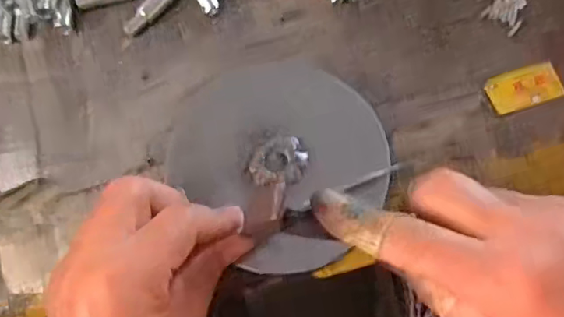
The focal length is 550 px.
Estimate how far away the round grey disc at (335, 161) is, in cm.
32.1
